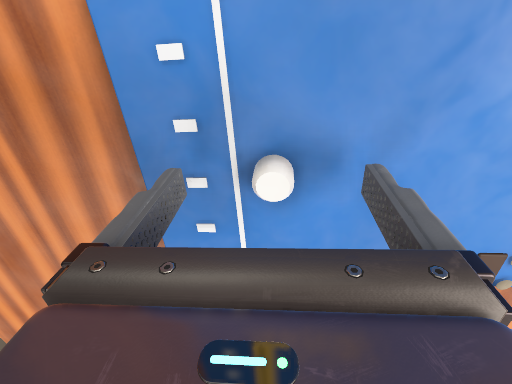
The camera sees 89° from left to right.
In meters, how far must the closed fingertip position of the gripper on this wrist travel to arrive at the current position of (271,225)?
0.059

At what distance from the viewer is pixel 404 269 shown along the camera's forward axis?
0.068 meters

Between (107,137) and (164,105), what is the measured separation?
0.202 feet

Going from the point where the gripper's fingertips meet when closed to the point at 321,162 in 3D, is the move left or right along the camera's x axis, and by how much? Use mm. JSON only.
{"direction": "right", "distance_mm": 36}

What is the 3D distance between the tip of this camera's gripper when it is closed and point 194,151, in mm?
60

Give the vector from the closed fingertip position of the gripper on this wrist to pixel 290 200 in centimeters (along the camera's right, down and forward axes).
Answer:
(1.7, 1.4, 3.4)

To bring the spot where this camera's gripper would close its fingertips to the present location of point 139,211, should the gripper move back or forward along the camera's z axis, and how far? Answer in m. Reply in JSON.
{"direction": "back", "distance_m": 0.041}

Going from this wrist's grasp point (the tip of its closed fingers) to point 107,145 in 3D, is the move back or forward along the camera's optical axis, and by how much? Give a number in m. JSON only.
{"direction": "forward", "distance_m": 0.037}

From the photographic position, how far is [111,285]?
0.069m

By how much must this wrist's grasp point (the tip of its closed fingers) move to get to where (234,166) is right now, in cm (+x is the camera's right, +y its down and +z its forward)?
(-2.4, -1.1, 2.2)

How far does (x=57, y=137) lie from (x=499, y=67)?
29.0 centimetres

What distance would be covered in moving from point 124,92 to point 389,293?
6.99 inches

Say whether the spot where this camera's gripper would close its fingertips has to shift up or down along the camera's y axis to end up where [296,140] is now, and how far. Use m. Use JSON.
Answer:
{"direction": "up", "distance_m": 0.027}

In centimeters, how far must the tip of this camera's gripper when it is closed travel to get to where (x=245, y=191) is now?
3.8

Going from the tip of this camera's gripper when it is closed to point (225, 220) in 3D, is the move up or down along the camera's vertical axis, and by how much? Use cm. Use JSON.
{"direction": "down", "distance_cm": 3.0}

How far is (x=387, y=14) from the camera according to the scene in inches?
5.27

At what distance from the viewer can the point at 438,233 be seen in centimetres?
9.7

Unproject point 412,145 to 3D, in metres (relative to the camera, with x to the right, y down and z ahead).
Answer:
(0.100, -0.030, 0.168)

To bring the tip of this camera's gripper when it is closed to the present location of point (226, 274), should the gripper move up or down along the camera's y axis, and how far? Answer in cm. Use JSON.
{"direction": "down", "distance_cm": 2.9}

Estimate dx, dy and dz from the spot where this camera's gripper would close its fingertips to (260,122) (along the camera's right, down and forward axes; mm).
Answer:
(-6, -37, 5)
